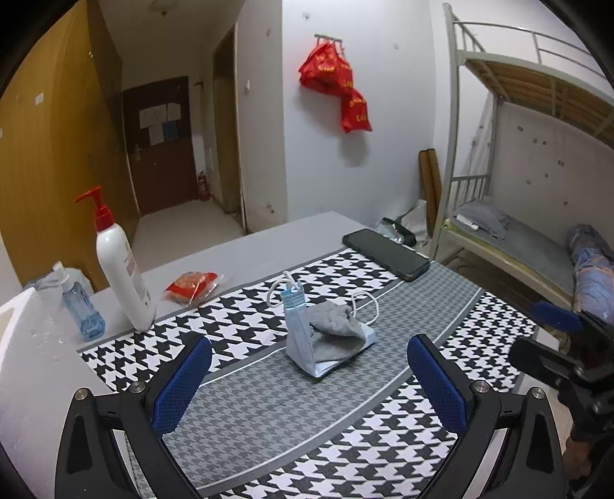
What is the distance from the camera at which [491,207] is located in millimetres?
1303

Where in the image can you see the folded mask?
[319,342]

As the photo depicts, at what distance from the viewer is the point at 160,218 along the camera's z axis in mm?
2818

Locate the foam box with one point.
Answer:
(15,311)

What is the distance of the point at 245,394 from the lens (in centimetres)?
20.7

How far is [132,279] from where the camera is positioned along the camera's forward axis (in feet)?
0.783

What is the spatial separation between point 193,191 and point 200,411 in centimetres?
380.0

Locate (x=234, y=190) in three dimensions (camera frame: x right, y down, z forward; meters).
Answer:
(-0.869, -0.901, 2.582)

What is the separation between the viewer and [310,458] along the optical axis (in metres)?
0.152

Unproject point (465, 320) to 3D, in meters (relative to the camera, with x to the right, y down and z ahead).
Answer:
(0.221, 0.075, 0.275)

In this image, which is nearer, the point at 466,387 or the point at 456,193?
the point at 466,387

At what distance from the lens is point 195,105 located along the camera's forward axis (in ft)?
8.560

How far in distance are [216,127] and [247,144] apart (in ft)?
3.328

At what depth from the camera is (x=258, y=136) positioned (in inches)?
55.07

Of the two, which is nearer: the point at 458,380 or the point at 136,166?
the point at 458,380

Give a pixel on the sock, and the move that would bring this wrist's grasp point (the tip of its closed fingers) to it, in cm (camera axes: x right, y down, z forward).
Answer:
(336, 321), offset (2.8, 2.0, 10.7)

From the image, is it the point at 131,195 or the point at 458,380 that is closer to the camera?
the point at 458,380

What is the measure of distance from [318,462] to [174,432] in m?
0.139

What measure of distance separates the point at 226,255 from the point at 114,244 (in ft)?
0.756

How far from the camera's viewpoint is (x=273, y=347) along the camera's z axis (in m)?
0.257
